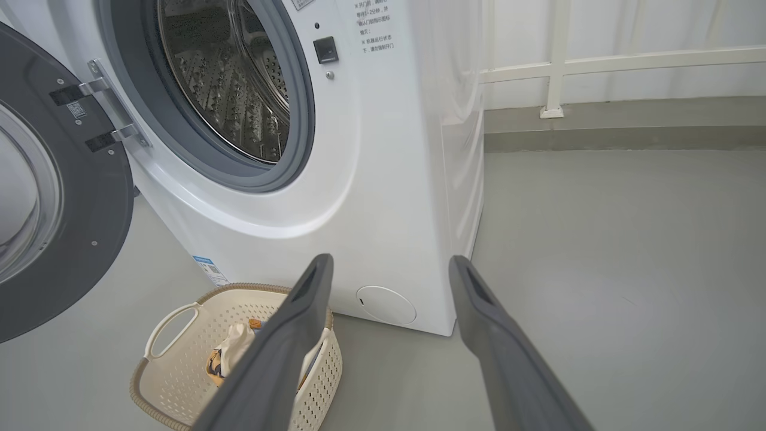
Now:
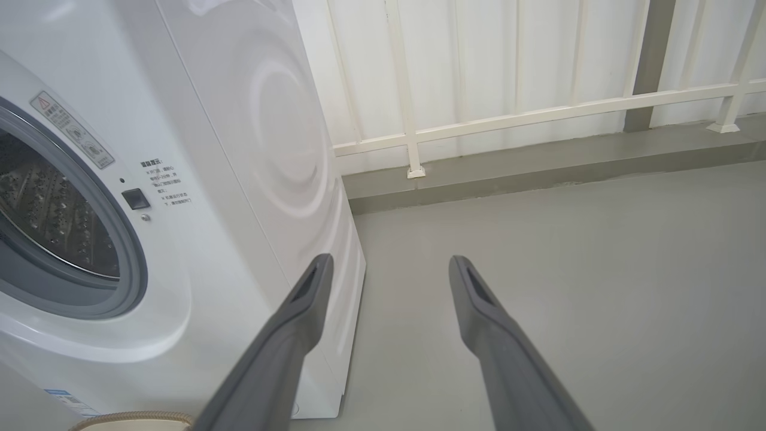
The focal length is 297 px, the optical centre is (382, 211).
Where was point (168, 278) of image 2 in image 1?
[333, 152]
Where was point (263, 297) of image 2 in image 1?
[432, 182]
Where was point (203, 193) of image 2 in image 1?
[411, 37]
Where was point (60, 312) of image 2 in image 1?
[222, 181]
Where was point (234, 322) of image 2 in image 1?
[391, 208]
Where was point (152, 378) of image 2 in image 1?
[290, 258]
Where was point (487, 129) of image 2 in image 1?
[660, 65]
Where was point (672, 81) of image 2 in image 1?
out of view
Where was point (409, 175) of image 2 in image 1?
[543, 114]
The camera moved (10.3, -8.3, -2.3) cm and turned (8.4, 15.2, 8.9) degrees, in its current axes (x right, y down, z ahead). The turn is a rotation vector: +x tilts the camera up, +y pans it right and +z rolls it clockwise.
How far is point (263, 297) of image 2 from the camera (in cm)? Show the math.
Same point in image 1: (432, 182)
Lens distortion: small
With the camera's turn undone = (432, 182) rotated by (-8.4, -15.2, -8.9) degrees = (351, 225)
Parallax in x = 351 - 263 = 88 px
Pixels from centre = 351 - 382 = -31 px
Depth = (focal length * move right - pixels from centre * move ahead) / parallax = (297 * 10.3 - (-31) * (-2.3)) / 88 = (3059.1 - 71.3) / 88 = 2987.8 / 88 = 34.0 cm
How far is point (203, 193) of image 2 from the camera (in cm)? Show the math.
Same point in image 1: (411, 37)
Lens distortion: small
With the camera's turn undone = (411, 37) rotated by (-8.4, -15.2, -8.9) degrees = (310, 92)
Parallax in x = 310 - 203 = 107 px
Pixels from centre = 310 - 382 = -72 px
Depth = (focal length * move right - pixels from centre * move ahead) / parallax = (297 * 10.3 - (-72) * (-2.3)) / 107 = (3059.1 - 165.6) / 107 = 2893.5 / 107 = 27.0 cm
